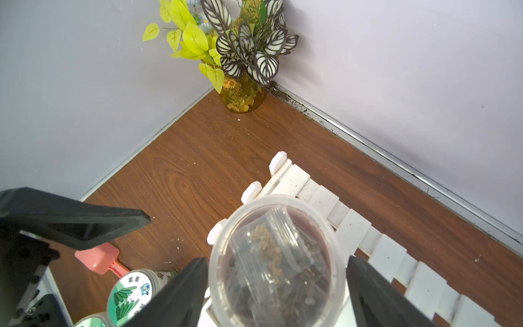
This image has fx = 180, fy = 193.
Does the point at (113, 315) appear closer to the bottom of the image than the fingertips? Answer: yes
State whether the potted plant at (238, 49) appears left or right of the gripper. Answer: left
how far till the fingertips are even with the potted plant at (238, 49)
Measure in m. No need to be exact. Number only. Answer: 0.34
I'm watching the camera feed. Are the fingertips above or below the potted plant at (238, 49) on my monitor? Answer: below
